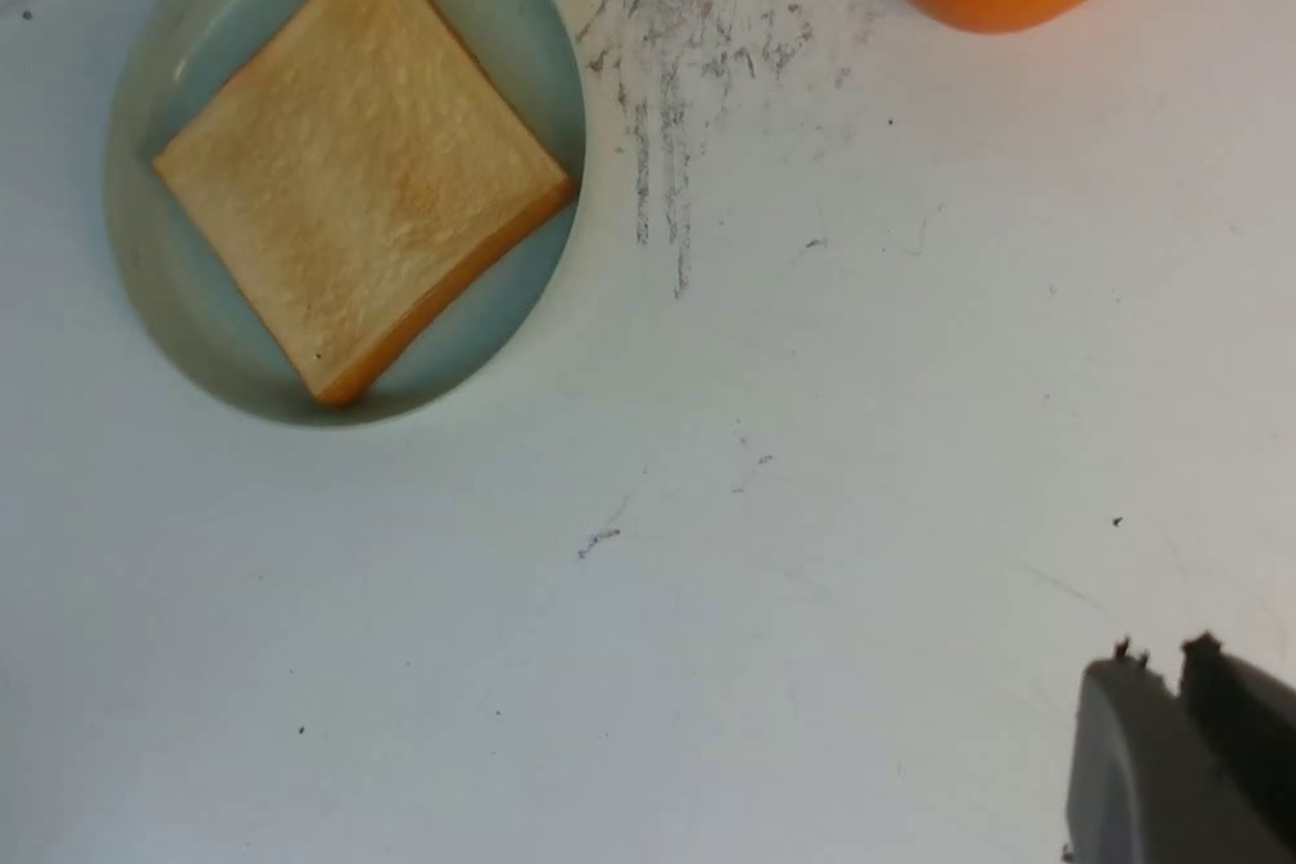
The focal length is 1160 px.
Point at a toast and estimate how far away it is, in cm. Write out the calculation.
Pixel: (363, 177)
Endpoints: (232, 275), (485, 75)
Span in pixels = sqrt((485 - 232)**2 + (275 - 75)**2) = 323 px
Actual span ~ 11.4 cm
Distance = focal length * actual span / span in pixels = 1160 * 11.4 / 323 = 40.9 cm
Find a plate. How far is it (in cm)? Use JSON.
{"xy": [170, 293], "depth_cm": 42.7}
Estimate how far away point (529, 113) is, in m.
0.397
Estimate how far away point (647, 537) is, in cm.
38.8
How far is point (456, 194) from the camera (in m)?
0.384
